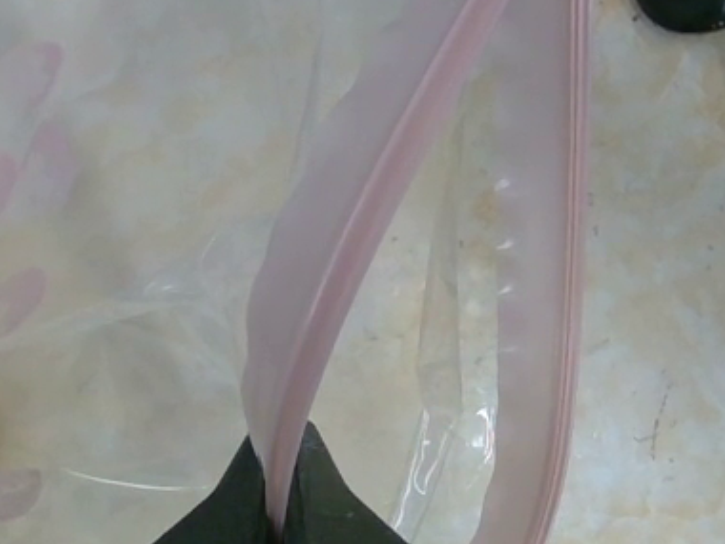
Taking 0.6 meters as the threshold, is the spot at pixel column 100, row 312 beyond it from the camera? (Y/N) -> N
Say the depth of the spot at pixel column 674, row 401. -> around 0.36 meters
How far away from the viewer does the spot at pixel column 178, row 233 sit? -> around 0.32 meters
How far off is the spot at pixel column 716, row 172 from whoever took this picture? -> around 0.38 meters
